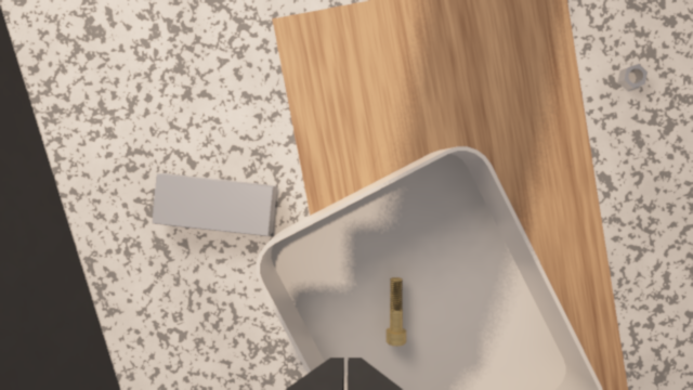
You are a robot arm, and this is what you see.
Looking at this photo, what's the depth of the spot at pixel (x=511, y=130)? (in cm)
34.7cm.
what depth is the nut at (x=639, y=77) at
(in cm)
34.2cm.
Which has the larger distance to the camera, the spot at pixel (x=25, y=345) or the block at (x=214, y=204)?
The spot at pixel (x=25, y=345).
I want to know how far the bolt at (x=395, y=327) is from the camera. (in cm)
33.9cm.
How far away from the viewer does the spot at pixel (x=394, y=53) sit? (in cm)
34.3cm.
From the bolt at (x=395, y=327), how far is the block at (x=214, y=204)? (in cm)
16.1cm.
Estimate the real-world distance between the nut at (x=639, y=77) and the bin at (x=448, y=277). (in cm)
20.8cm.
